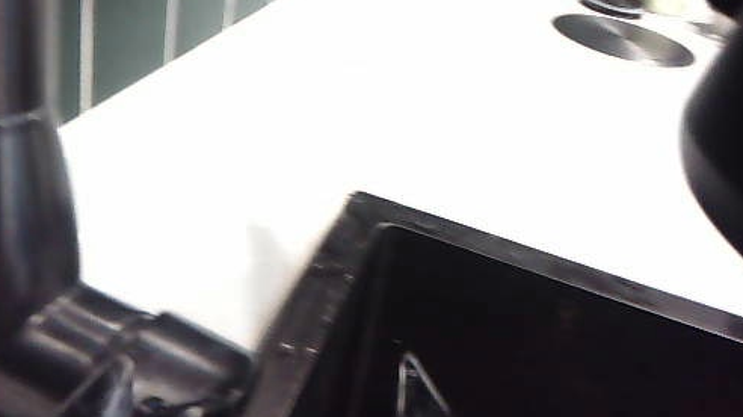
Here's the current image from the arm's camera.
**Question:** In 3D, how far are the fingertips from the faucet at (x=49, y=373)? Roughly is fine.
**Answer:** Approx. 0.10 m.

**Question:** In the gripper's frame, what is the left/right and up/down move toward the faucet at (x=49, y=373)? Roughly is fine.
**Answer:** Left 0.06 m; down 0.06 m.

